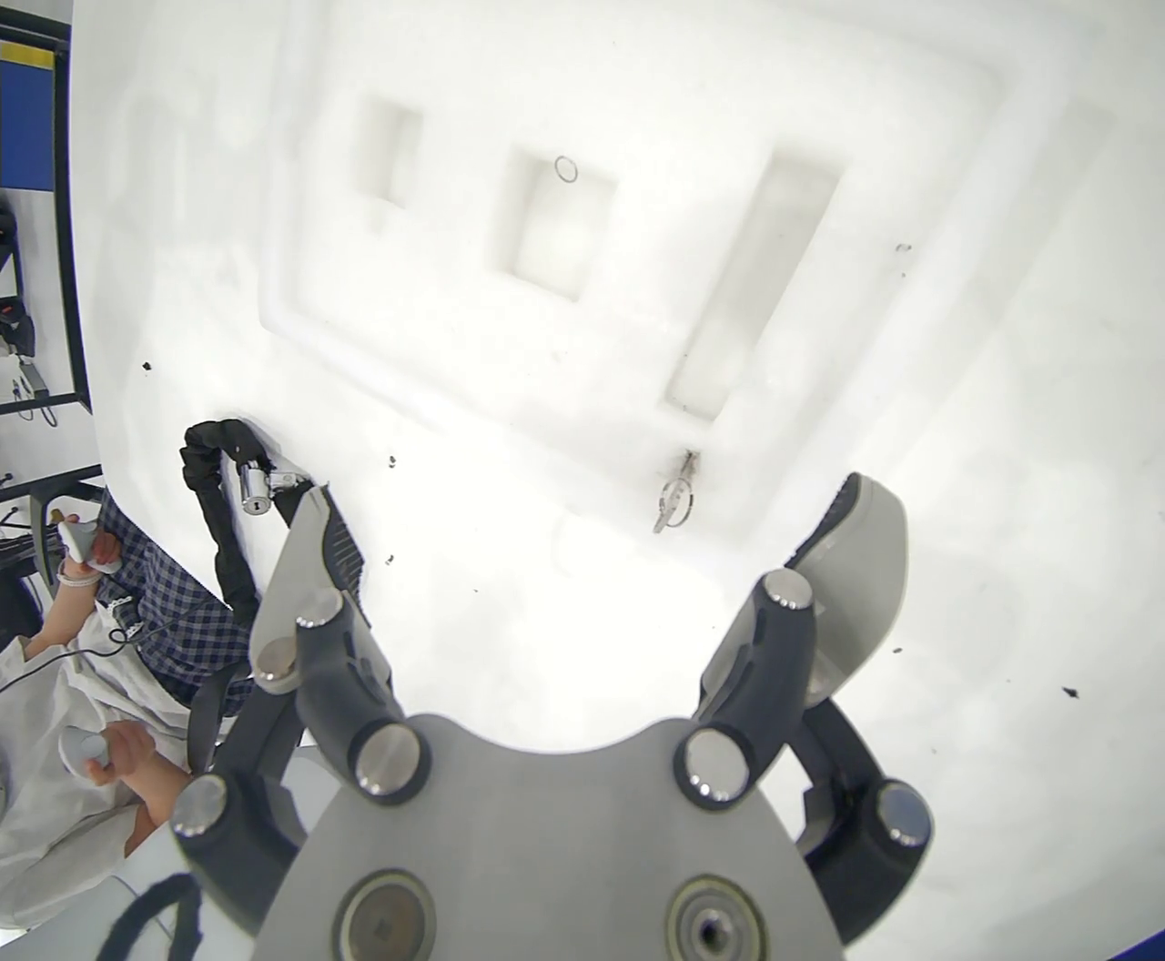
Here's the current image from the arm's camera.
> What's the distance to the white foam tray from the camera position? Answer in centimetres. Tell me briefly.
The camera sees the white foam tray at a depth of 16.5 cm.
